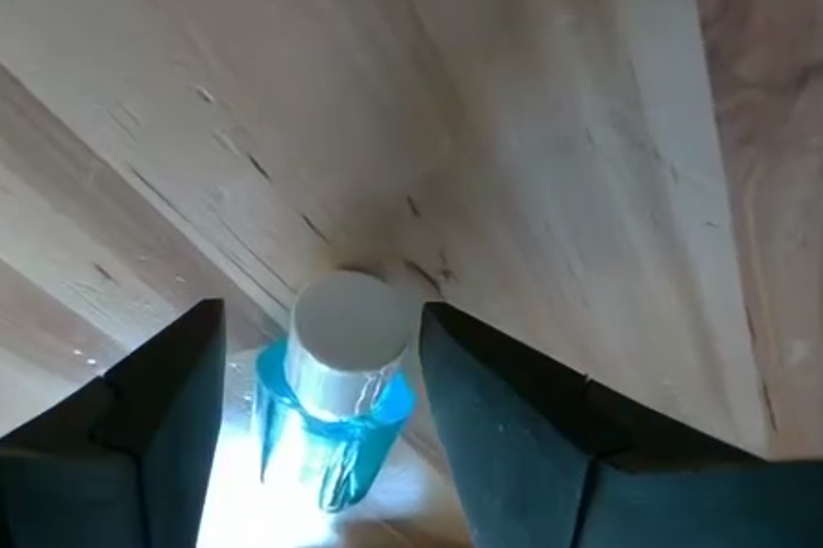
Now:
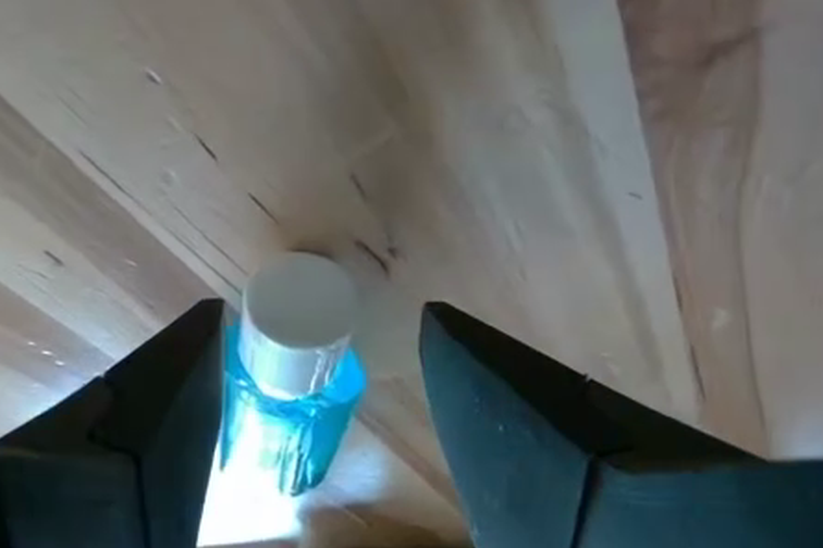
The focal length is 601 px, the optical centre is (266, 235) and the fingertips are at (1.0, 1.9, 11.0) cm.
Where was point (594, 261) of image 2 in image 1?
[661, 290]
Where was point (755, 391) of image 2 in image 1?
out of view
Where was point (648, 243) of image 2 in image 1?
[721, 271]
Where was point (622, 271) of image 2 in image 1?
[690, 300]
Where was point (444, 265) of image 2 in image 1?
[500, 289]
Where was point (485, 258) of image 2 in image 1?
[544, 283]
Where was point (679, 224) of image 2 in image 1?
[756, 253]
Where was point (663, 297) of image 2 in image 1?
[734, 328]
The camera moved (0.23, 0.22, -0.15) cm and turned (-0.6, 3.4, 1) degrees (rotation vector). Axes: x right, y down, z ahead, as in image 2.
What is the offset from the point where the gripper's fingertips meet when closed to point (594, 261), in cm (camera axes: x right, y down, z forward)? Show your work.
Match in image 1: (661, 290)
Lens distortion: small, but there's too little parallax to triangulate reliably
Depth by eye ≈ 9.8 cm
Right of the camera = (x − centre x) × depth / focal length = (594 − 266) × 9.8 / 601 = 5.3 cm
Down from the camera = (y − centre y) × depth / focal length = (261 − 235) × 9.8 / 601 = 0.4 cm
Offset = (right, down, depth) − fingertips = (5.3, 0.4, 9.8) − (1.0, 1.9, 11.0) = (4.3, -1.5, -1.2) cm
Would the fingertips close on that exact spot? maybe
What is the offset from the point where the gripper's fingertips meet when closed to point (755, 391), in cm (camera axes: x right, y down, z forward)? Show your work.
Match in image 1: out of view, so can't triangulate
Depth by eye ≈ 13.4 cm
Right of the camera ≈ 11.1 cm
Down from the camera ≈ 3.5 cm
Offset = (right, down, depth) − fingertips = (11.1, 3.5, 13.4) − (1.0, 1.9, 11.0) = (10.1, 1.6, 2.4) cm
Would the fingertips close on that exact spot? no
